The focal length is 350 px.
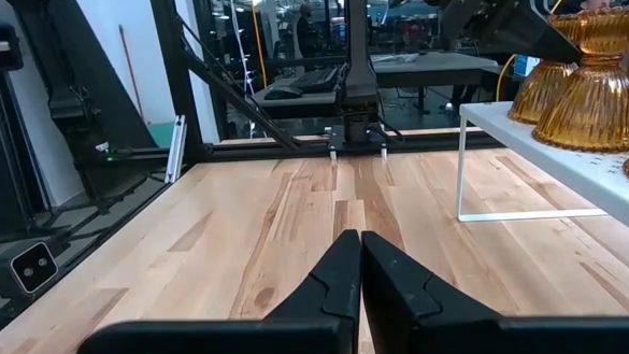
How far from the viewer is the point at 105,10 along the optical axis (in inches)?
119.19

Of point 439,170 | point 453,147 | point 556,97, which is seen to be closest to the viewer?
point 556,97

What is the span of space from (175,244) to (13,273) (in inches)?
6.34

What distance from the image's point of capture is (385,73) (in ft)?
3.475

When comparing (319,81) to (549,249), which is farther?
(319,81)

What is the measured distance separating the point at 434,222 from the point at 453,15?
0.908 ft

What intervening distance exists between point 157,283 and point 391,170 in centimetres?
43.3

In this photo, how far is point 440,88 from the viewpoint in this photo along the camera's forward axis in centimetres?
107.1

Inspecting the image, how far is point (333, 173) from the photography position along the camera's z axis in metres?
0.667

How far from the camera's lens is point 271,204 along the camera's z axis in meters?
0.563

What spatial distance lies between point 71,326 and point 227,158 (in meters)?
0.482

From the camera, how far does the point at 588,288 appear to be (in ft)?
1.054

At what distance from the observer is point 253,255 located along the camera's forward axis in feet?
1.417

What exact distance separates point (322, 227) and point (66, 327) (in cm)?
29.6

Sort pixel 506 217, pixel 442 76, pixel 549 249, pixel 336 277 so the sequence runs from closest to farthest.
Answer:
pixel 336 277 < pixel 549 249 < pixel 506 217 < pixel 442 76

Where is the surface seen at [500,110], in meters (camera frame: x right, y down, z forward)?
(0.205, -0.074, 0.375)

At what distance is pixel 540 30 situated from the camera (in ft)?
0.943

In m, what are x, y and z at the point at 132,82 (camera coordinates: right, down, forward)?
(-1.675, -0.874, 3.316)

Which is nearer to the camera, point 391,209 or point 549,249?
point 549,249

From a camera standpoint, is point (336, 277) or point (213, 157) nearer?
point (336, 277)

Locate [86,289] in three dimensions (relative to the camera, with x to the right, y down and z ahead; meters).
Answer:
(-0.252, 0.125, 0.395)

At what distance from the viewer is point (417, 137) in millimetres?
769

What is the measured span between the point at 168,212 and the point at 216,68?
0.333 meters
